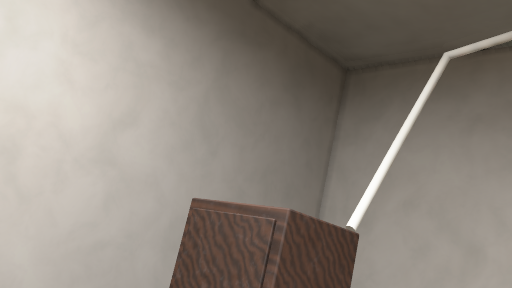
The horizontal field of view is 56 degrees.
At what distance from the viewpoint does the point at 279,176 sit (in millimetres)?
3182

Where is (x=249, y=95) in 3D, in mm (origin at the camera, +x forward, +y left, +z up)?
(3004, 41, 303)

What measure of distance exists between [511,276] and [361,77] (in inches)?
67.60

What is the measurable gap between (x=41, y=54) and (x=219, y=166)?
45.05 inches

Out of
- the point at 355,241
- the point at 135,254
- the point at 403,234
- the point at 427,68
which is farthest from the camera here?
the point at 427,68

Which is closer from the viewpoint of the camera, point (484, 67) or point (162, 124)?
point (162, 124)

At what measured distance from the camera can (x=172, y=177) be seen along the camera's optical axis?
8.525 ft

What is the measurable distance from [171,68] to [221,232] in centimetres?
125.6

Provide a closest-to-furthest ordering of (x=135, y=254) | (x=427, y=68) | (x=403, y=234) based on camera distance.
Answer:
(x=135, y=254) < (x=403, y=234) < (x=427, y=68)

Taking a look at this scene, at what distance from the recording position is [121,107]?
7.858 feet

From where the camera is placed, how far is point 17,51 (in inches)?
81.11

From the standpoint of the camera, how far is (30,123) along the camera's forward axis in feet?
6.87

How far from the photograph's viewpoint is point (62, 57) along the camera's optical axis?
2194 millimetres

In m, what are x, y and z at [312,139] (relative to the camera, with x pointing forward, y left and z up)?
(3.425, -0.403, 0.032)

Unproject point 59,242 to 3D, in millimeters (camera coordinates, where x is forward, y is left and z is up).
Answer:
(2173, 889, -446)

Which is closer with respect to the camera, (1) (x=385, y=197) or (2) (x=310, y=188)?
(1) (x=385, y=197)

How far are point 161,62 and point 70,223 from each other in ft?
3.09

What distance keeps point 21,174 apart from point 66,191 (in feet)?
0.70

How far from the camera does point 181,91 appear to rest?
264.7cm

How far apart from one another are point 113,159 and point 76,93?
0.36 metres

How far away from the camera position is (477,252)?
262.9cm

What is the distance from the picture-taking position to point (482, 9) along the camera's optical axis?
2.59m
